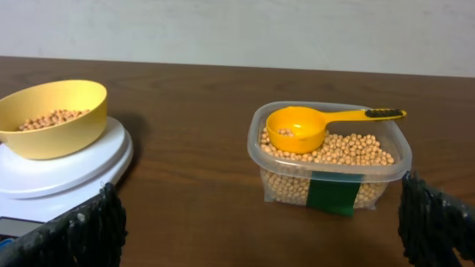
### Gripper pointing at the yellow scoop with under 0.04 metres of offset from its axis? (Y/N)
N.

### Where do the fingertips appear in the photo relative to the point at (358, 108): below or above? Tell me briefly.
In the photo, the fingertips are below the point at (358, 108).

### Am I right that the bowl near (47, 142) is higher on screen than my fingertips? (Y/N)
Y.

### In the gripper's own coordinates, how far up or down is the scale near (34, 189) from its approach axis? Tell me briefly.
You'd move 0.107 metres down.

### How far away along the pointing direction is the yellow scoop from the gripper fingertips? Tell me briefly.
About 0.219 metres.

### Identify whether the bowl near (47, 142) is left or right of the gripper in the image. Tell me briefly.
I'd say left.

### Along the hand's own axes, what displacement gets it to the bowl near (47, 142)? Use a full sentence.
The gripper should go 0.207 metres left, 0.072 metres down and 0.164 metres forward.

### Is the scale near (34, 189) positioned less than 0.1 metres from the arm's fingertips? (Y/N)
N.

